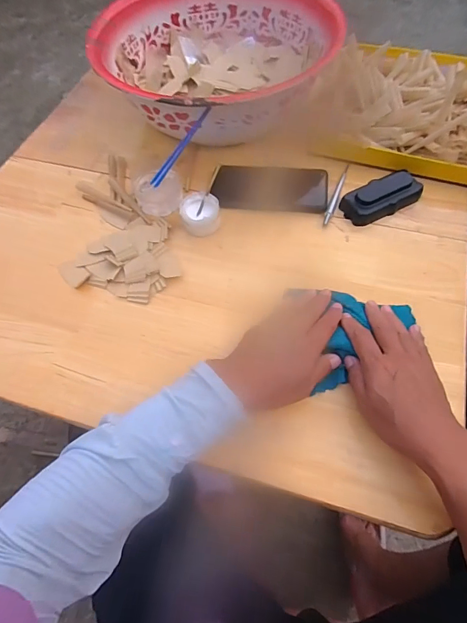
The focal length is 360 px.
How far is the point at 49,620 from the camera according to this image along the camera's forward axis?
262 millimetres

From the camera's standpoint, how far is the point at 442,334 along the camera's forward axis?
15.19 inches

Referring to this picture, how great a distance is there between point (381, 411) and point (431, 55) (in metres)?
0.58

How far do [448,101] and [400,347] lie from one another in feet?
1.19

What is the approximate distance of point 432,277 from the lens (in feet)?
1.38

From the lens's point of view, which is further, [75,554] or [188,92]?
[188,92]

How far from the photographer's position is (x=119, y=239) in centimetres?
48.2

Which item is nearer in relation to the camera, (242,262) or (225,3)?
(242,262)

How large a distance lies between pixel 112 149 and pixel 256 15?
0.34 metres

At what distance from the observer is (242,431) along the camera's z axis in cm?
35.3

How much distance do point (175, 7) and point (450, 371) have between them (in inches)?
27.32

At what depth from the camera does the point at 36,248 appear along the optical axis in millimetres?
494

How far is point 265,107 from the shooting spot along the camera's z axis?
0.48m

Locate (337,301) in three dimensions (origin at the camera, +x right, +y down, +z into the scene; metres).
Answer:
(0.120, -0.012, 0.416)

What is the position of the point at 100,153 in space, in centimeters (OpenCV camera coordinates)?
(-20.2, -24.1, 56.7)

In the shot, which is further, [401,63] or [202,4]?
[202,4]

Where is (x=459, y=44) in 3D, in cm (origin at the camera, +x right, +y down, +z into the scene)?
(101.9, -120.2, 161.9)

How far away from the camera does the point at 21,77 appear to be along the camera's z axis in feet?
5.38

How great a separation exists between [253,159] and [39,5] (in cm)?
195.9

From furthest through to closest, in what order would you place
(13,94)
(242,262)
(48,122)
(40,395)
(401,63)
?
(13,94) → (48,122) → (401,63) → (242,262) → (40,395)

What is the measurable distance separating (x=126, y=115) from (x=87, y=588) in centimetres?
62.1

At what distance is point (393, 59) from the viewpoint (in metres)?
0.56

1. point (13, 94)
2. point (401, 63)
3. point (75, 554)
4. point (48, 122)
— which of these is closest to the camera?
point (75, 554)
